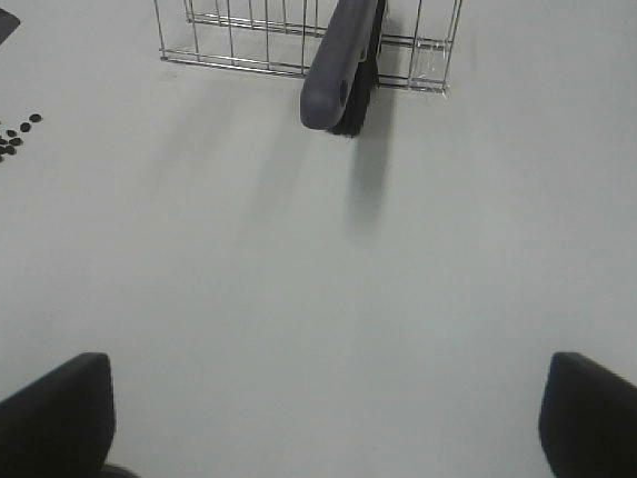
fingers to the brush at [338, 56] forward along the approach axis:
284 mm
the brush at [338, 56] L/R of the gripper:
Right
